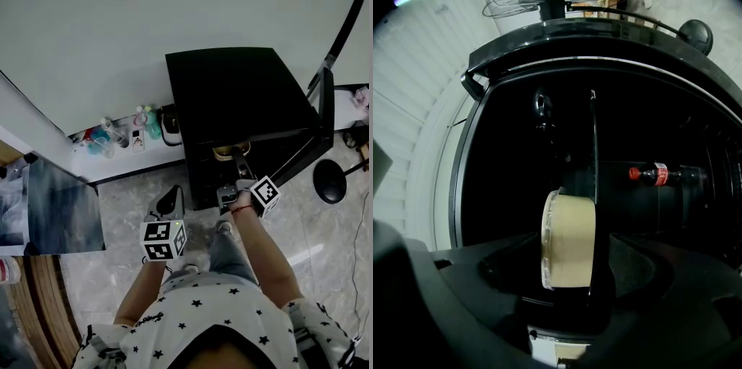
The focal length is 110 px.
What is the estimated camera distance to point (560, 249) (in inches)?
3.44

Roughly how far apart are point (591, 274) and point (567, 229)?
52 mm

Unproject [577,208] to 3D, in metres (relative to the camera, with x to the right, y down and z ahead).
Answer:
(0.018, 0.022, 0.099)

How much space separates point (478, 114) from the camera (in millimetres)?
119

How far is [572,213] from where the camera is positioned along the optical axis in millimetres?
96

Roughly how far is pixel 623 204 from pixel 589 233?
29.8 centimetres

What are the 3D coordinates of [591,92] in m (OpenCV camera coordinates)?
(0.046, -0.133, 0.124)

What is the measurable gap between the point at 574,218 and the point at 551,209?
0.074ft

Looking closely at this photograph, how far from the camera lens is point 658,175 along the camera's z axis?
0.194 meters

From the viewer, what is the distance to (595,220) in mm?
93

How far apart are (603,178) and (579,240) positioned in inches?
11.32

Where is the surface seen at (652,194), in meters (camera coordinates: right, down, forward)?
(0.326, 0.038, 0.295)

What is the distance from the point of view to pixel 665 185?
202mm

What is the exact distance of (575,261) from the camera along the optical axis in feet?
0.286

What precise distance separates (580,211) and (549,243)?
40 mm

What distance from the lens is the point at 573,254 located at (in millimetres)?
88

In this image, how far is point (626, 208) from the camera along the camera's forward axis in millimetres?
316
